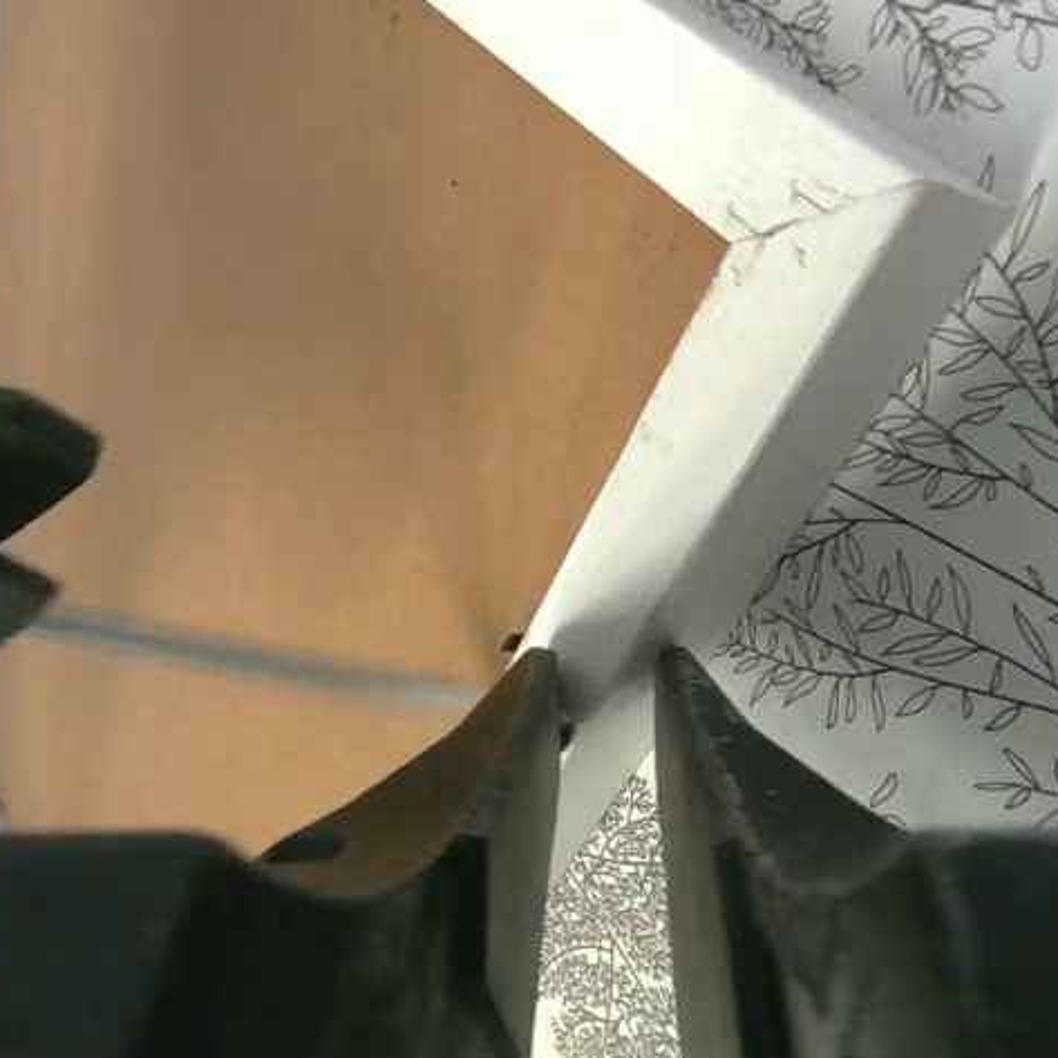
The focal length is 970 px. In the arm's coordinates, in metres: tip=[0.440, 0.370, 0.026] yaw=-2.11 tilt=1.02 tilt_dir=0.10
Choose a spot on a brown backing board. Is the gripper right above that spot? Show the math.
Brown backing board: pixel (347, 285)
Spot straight below the gripper: (605, 666)
Error right in the picture ≈ -0.068 m
Error up in the picture ≈ 0.064 m
Picture right, in the arm's axes = (cos(yaw), sin(yaw)) = (cos(-2.11), sin(-2.11)) = (-0.513, -0.858)
Picture up, in the arm's axes = (-sin(yaw), cos(yaw)) = (0.858, -0.513)
Move = error right × picture right + error up × picture up = -0.068 × (-0.513, -0.858) + 0.064 × (0.858, -0.513) = (0.090, 0.026) m
Goal = tip + move = (0.440, 0.370) + (0.090, 0.026) = (0.530, 0.396) m
Length of the move = √(0.090² + 0.026²) = 0.094 m
Lined up (within 0.02 m)? 0.094 ≥ 0.02, so no
